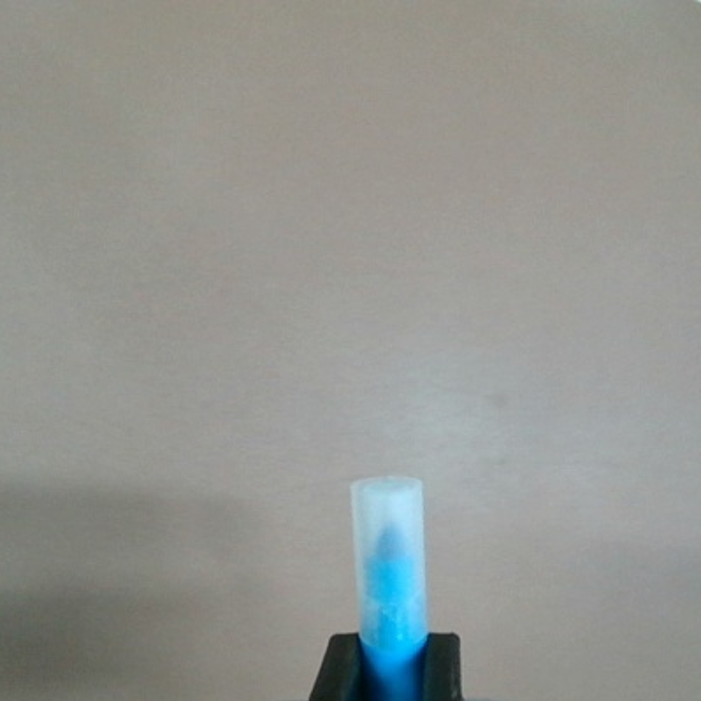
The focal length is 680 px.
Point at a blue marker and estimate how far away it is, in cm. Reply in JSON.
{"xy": [385, 501], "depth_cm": 14.4}
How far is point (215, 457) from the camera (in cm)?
33.1
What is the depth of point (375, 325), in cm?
35.8
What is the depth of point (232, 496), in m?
0.333
